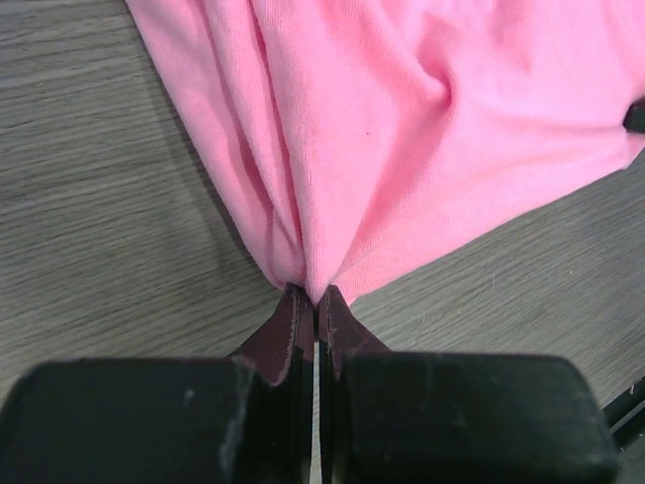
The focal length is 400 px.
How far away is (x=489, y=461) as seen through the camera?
29 millimetres

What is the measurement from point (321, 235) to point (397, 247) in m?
0.040

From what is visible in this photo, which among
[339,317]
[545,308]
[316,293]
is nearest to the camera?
[339,317]

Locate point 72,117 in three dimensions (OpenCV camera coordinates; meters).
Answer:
(-0.082, -0.041, 0.128)

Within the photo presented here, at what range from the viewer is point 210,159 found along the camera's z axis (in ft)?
0.455

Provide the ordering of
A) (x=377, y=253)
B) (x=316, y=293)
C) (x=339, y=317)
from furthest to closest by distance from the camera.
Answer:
(x=377, y=253) → (x=316, y=293) → (x=339, y=317)

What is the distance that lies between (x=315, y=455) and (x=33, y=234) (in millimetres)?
142

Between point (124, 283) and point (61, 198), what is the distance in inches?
1.36

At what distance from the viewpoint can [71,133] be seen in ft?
0.421

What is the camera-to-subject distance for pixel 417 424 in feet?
0.101

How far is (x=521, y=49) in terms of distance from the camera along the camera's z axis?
0.184 meters

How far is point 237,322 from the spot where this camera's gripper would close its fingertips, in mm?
34

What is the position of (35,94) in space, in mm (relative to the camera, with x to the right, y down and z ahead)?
(-91, -47, 123)

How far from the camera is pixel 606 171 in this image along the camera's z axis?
0.702 feet

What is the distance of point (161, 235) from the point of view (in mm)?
143

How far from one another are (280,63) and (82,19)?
0.214 feet

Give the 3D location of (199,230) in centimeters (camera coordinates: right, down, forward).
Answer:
(-4.7, -0.5, 14.8)

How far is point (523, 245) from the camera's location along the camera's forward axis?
225 millimetres

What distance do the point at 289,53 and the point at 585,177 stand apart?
0.553 ft

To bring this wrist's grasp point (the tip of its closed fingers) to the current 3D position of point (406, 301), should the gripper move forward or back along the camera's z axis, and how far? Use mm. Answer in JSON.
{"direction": "forward", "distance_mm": 43}

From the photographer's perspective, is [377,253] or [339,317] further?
[377,253]

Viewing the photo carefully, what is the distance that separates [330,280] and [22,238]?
0.100 metres

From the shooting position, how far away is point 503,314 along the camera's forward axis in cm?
22.2

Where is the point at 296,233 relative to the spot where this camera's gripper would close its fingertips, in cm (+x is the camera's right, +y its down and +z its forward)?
(-0.6, -2.2, -1.1)

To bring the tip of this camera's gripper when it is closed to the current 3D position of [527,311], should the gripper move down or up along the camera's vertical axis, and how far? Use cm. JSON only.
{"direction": "down", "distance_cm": 2.1}

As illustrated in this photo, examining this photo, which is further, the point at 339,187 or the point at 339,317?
the point at 339,187
